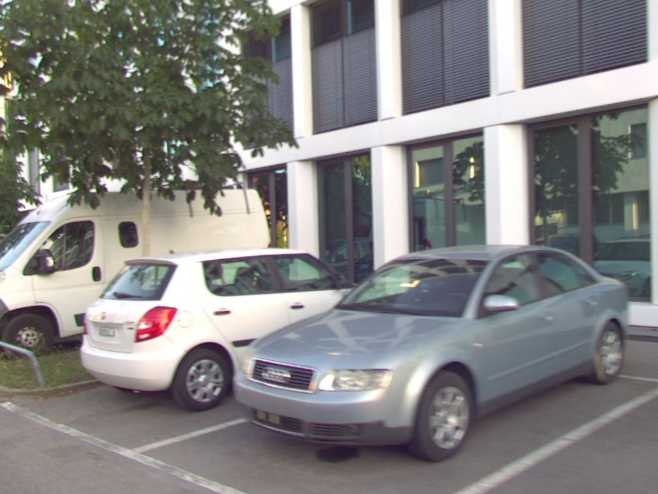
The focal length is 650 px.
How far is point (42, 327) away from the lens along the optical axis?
9.60m

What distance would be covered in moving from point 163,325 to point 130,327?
0.29 meters

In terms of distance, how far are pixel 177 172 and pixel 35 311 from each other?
312 centimetres

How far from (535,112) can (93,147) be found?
6781 mm

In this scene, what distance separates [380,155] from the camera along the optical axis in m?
12.9

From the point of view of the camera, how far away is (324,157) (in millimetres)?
14159

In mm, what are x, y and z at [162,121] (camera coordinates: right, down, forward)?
(-1978, -1460, 7895)

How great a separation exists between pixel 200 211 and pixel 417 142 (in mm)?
4300

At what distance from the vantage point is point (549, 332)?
5.31m

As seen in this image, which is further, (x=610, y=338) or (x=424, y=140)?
(x=424, y=140)

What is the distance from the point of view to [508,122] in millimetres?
10812

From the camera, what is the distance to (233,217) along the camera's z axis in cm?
1192

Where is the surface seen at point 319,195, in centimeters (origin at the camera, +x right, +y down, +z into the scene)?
(-21, -115, 1486)

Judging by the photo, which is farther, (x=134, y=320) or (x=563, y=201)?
(x=563, y=201)

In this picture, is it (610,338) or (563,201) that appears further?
(563,201)

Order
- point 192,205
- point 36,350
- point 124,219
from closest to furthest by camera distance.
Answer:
point 36,350 → point 124,219 → point 192,205

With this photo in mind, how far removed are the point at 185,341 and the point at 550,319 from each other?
324 centimetres

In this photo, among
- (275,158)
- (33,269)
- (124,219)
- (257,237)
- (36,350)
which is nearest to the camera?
(36,350)

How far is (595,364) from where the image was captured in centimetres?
606

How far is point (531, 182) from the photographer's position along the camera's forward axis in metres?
10.9

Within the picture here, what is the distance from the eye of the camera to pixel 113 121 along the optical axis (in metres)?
8.18

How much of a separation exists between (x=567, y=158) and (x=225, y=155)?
9724mm

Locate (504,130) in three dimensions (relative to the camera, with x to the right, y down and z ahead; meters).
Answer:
(2.96, -1.89, 10.92)
